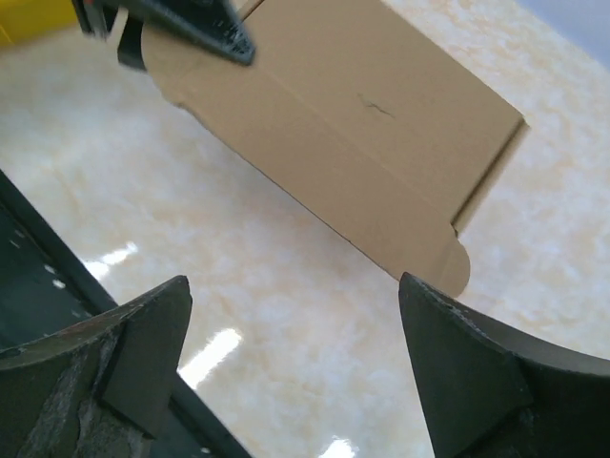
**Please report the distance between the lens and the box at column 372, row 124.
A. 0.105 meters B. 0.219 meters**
B. 0.219 meters

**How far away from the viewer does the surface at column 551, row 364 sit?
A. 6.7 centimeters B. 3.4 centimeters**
A. 6.7 centimeters

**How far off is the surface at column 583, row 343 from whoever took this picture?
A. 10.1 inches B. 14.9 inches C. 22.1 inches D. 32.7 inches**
B. 14.9 inches

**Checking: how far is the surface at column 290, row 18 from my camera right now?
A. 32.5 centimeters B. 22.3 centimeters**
B. 22.3 centimeters

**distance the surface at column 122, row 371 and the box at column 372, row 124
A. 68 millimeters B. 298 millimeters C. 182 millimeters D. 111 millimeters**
C. 182 millimeters

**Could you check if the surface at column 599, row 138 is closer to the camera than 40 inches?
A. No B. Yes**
B. Yes

